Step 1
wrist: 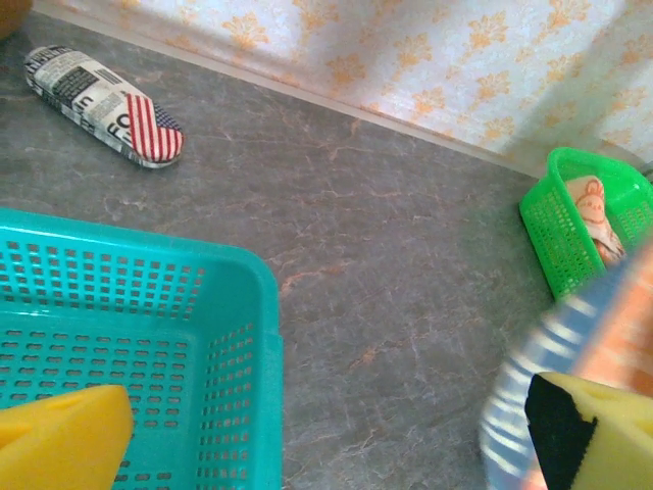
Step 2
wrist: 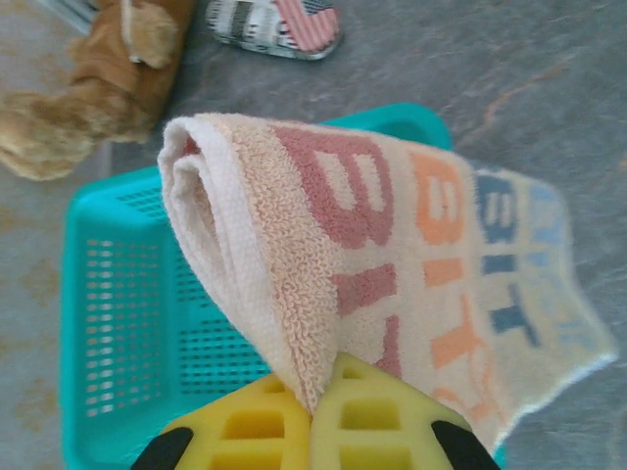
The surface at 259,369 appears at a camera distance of 38.7 cm.
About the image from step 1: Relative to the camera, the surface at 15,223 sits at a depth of 23.9 cm.
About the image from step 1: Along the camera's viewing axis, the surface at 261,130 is 49.5 cm out.
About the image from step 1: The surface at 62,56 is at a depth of 38.4 cm.
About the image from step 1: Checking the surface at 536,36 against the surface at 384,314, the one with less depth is the surface at 384,314.
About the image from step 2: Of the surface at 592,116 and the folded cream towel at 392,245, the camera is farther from the surface at 592,116.
